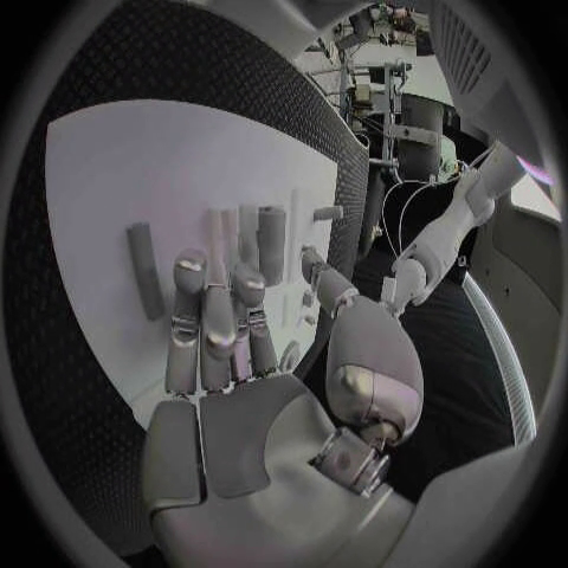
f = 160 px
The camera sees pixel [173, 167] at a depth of 8.2 cm.
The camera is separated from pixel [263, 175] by 14.6 cm.
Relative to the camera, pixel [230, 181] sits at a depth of 12.0 cm.
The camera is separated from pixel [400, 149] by 82.0 cm.
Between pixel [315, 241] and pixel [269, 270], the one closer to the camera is pixel [269, 270].
